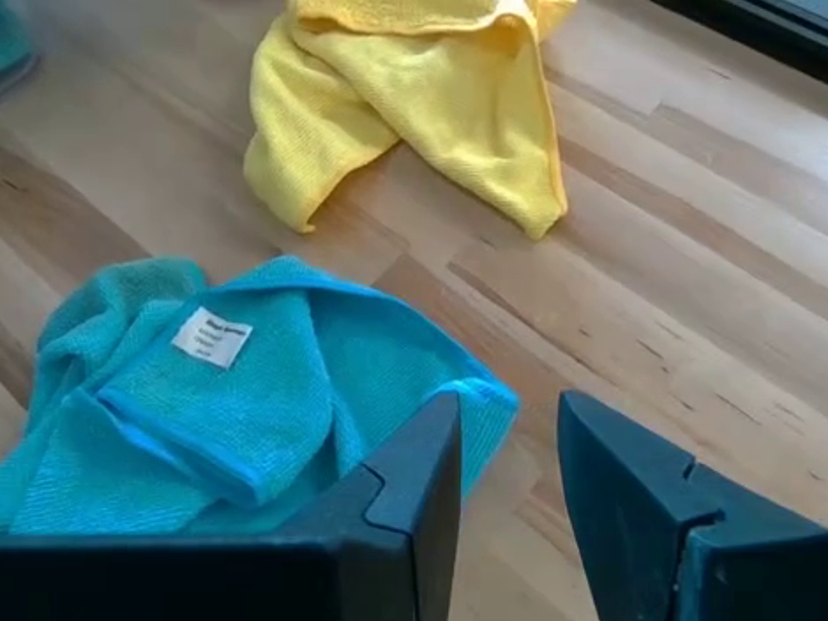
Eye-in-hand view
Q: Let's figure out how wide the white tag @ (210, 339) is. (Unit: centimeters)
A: 1.9
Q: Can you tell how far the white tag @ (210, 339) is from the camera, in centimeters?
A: 24.5
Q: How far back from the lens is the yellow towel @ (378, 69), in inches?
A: 12.2
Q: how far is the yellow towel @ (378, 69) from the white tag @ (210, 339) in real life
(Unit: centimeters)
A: 17.1
